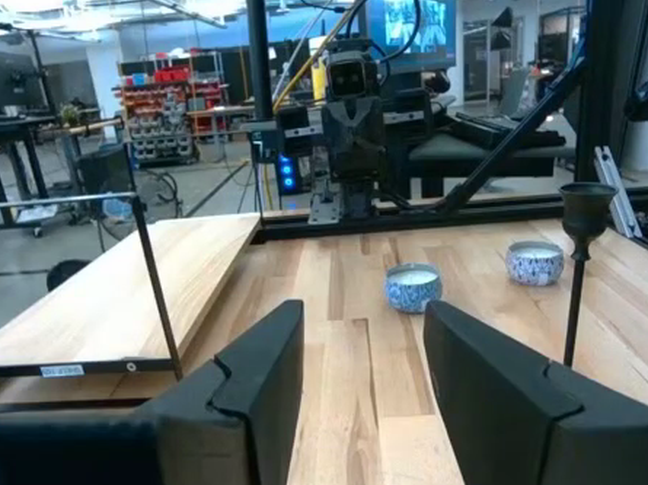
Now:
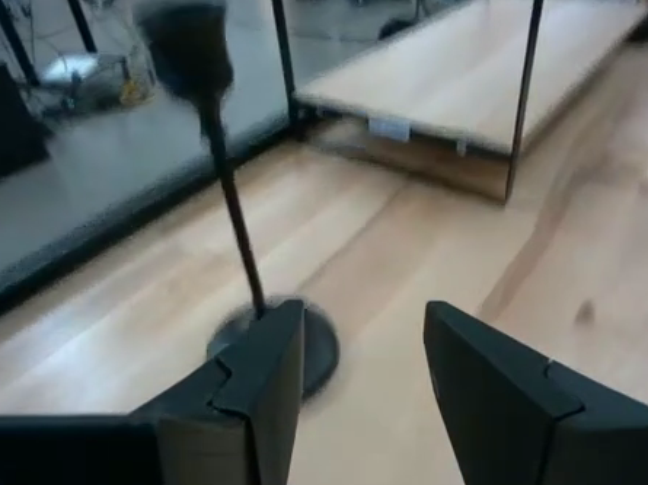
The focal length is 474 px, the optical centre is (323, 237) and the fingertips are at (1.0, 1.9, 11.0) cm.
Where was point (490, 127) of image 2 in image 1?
[150, 346]
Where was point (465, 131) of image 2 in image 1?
[130, 356]
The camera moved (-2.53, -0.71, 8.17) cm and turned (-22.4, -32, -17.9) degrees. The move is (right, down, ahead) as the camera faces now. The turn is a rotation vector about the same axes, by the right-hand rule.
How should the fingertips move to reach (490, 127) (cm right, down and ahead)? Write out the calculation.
Match in image 1: (150, 346)
Lens distortion: small
Corrected for the turn = (150, 346) rotated by (22.4, 32, 17.9) degrees = (428, 141)
Parallax in x = 428 - 490 = -62 px
Pixels from centre = 428 - 323 = 105 px
Depth = (focal length * move right - pixels from centre * move ahead) / parallax = (474 * (-2.53) - 105 * 8.17) / (-62) = (-1199.22 - 857.85) / (-62) = -2057.07 / (-62) = 33.2 cm
Right of the camera = (x - centre x) * depth / focal length = (490 - 323) * 33.2 / 474 = 11.7 cm
Down from the camera = (y - centre y) * depth / focal length = (127 - 237) * 33.2 / 474 = -7.7 cm
Offset = (right, down, depth) - fingertips = (11.7, -7.7, 33.2) - (1.0, 1.9, 11.0) = (10.7, -9.6, 22.2) cm
Between the fingers? no
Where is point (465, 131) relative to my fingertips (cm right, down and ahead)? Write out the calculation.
Match in image 1: (130, 356)
Lens distortion: small
Corrected for the turn = (130, 356) rotated by (22.4, 32, 17.9) degrees = (408, 145)
Parallax in x = 408 - 465 = -57 px
Pixels from centre = 408 - 323 = 85 px
Depth = (focal length * move right - pixels from centre * move ahead) / parallax = (474 * (-2.53) - 85 * 8.17) / (-57) = (-1199.22 - 694.45) / (-57) = -1893.67 / (-57) = 33.2 cm
Right of the camera = (x - centre x) * depth / focal length = (465 - 323) * 33.2 / 474 = 9.9 cm
Down from the camera = (y - centre y) * depth / focal length = (131 - 237) * 33.2 / 474 = -7.4 cm
Offset = (right, down, depth) - fingertips = (9.9, -7.4, 33.2) - (1.0, 1.9, 11.0) = (8.9, -9.3, 22.2) cm
Between the fingers? no
